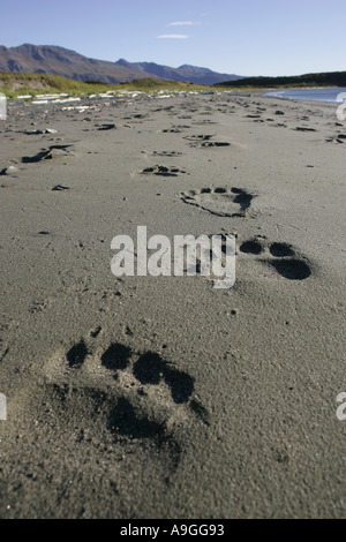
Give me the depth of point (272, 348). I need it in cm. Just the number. 49
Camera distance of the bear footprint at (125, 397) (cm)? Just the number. 46
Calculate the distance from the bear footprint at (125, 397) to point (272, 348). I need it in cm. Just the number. 16
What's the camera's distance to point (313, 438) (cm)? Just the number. 43
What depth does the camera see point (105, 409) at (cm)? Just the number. 45
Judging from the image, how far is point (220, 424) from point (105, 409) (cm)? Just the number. 11
